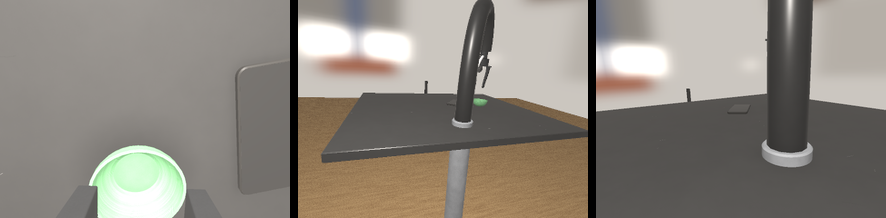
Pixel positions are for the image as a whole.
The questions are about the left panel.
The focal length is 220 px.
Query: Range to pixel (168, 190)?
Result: 24.9 centimeters.
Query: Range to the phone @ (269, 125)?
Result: 24.3 centimeters.
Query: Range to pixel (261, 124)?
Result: 24.1 centimeters.
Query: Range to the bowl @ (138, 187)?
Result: 25.9 centimeters.
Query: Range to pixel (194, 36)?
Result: 21.4 centimeters.
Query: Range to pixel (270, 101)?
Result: 23.3 centimeters.
